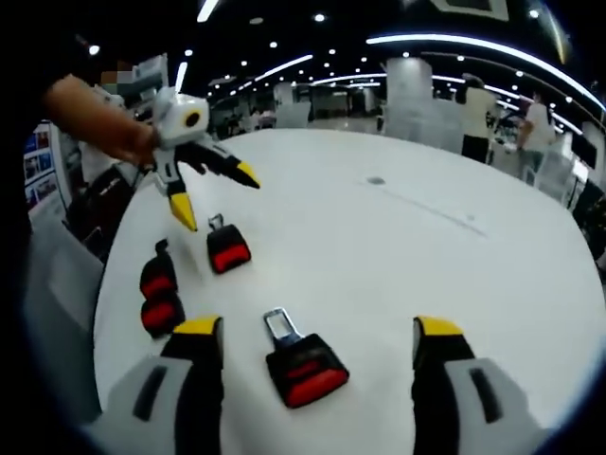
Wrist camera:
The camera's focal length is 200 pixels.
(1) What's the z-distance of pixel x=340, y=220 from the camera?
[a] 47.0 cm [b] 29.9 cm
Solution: [b]
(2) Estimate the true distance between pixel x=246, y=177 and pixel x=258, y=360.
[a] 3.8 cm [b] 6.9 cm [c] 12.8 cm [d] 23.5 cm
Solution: [d]
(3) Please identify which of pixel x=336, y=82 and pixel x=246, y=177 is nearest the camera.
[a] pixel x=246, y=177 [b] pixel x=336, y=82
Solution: [a]
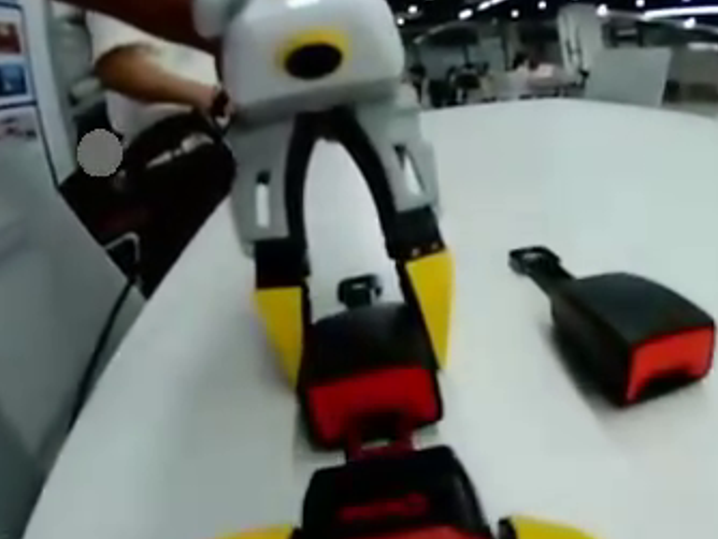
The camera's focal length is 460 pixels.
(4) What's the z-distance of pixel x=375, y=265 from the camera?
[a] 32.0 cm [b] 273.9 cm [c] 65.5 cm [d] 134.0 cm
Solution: [a]
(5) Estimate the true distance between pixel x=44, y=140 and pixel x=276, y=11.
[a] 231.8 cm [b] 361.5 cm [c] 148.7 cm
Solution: [a]
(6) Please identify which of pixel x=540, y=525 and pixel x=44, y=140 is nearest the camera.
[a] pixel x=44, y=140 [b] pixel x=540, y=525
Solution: [b]
